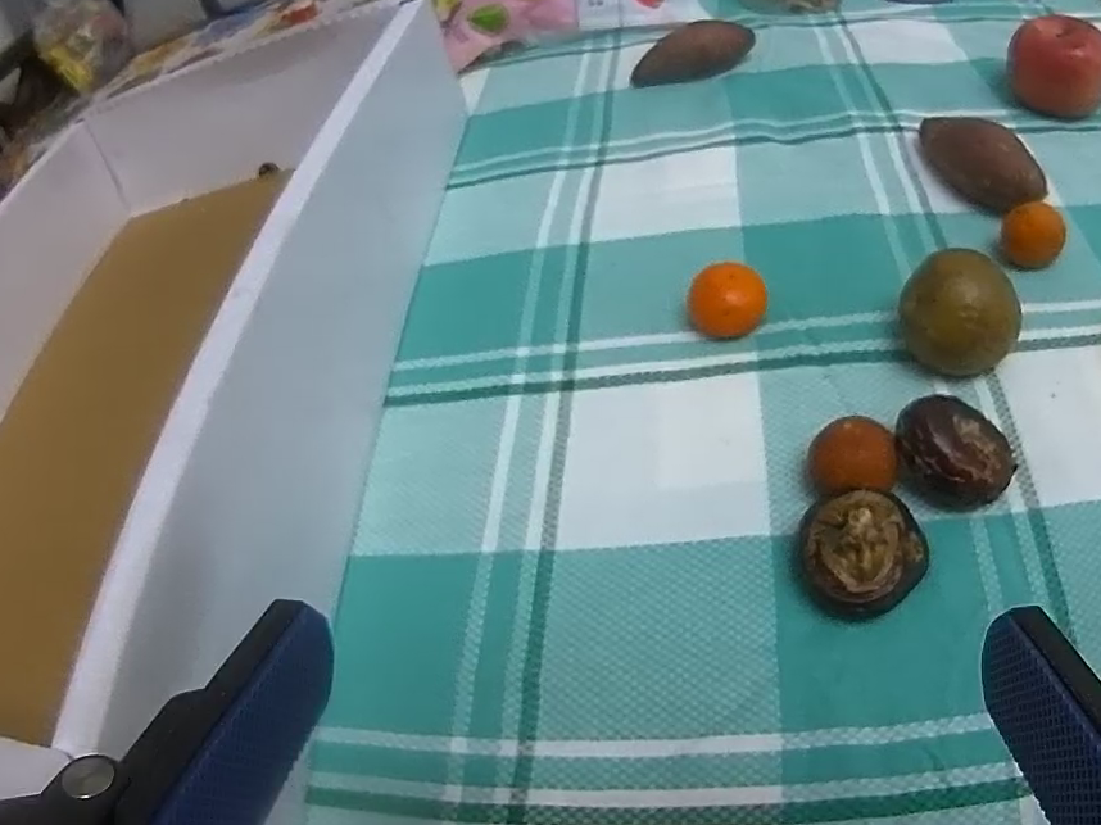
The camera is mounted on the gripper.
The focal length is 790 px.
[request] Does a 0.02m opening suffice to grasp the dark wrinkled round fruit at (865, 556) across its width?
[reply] nope
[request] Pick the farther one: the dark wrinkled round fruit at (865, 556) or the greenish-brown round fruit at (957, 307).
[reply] The greenish-brown round fruit is the farther one.
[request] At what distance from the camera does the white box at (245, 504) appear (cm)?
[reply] Approximately 22.2cm.
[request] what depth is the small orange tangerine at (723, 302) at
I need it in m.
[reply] Roughly 0.321m from the viewpoint.
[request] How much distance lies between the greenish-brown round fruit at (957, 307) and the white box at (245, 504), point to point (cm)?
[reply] 25.2cm
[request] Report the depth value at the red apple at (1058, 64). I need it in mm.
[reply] About 388mm.
